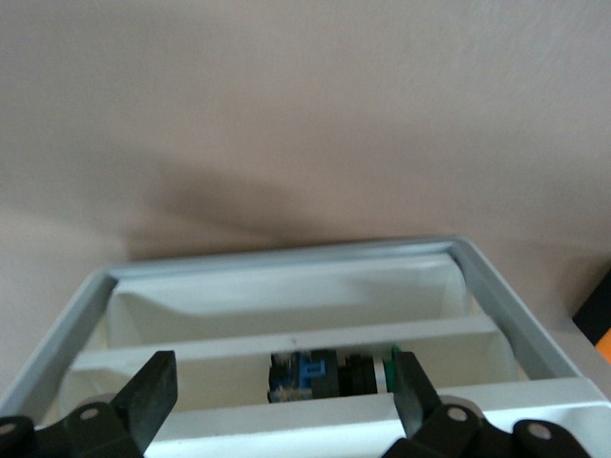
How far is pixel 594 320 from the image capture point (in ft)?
1.038

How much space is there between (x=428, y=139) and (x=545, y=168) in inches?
3.57

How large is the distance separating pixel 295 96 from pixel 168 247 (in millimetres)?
149

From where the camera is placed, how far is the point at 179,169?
0.827ft

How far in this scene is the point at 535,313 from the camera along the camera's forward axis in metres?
0.334

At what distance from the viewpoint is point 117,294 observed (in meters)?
0.264

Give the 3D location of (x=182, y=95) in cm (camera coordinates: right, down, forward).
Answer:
(-7.8, -8.5, 22.7)

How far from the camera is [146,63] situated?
8.54 inches

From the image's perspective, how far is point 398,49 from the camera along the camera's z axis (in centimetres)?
21.7

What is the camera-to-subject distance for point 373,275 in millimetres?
275

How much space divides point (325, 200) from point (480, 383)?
155 mm

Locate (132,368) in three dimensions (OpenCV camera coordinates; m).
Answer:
(-0.101, 0.078, 0.211)

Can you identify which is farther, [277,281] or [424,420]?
[277,281]

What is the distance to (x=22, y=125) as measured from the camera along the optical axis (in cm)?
23.4

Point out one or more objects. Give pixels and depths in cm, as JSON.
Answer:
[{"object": "green-ringed button", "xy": [329, 375], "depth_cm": 20.3}]

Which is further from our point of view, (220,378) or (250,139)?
(250,139)

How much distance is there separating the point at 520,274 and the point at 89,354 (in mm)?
323
